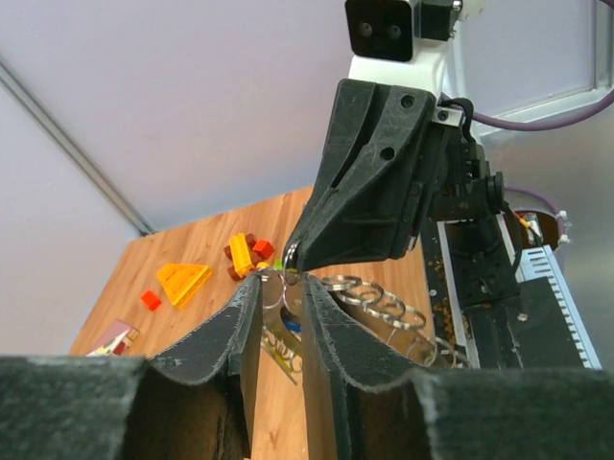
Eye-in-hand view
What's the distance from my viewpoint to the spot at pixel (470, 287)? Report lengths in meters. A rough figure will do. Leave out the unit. 0.53
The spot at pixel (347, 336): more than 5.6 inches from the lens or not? nope
